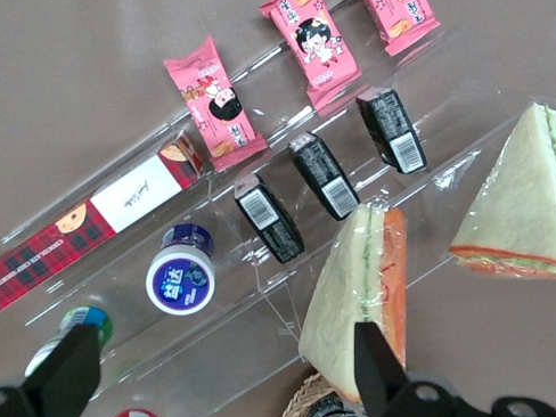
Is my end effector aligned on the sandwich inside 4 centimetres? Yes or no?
No
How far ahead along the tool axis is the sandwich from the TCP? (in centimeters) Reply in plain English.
16.2 centimetres or so.
